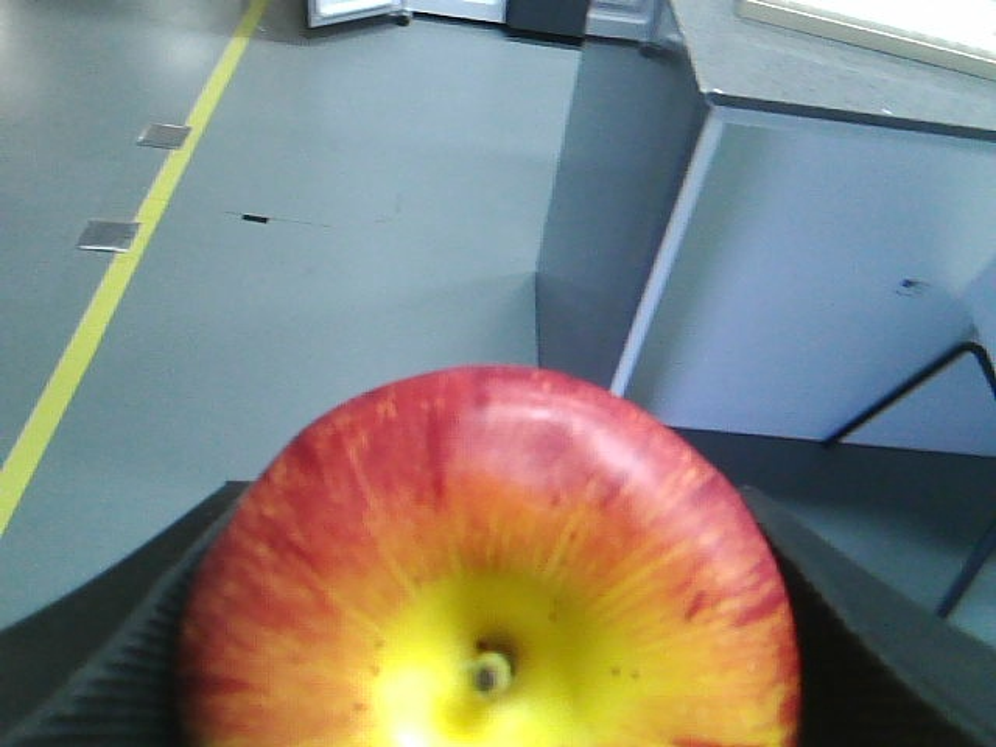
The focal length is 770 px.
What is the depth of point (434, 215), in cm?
207.1
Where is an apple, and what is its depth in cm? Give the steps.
Position in the image: (486, 556)
Endpoints: (207, 556), (771, 556)
Size in the image = 771 - 207 = 564 px
True size ~ 6.6 cm
Distance = focal length * true size / size in the image = 770 * 6.6 / 564 = 9.0 cm
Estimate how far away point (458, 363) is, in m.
1.672
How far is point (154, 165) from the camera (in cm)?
208.0
